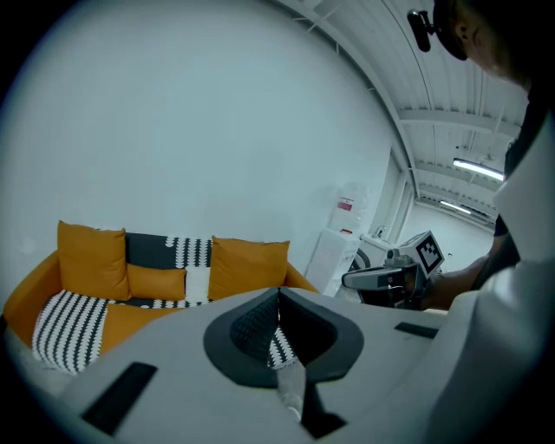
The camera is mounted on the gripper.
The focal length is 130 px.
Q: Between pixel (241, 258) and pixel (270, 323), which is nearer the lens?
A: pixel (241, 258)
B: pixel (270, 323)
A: B: pixel (270, 323)
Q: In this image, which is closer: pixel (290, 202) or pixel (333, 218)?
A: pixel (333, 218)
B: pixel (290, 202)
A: B: pixel (290, 202)
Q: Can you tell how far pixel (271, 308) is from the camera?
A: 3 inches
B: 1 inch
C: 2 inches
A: A: 3 inches
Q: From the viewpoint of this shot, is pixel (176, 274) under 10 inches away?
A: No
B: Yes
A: A: No
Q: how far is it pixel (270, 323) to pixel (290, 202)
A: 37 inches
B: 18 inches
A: A: 37 inches
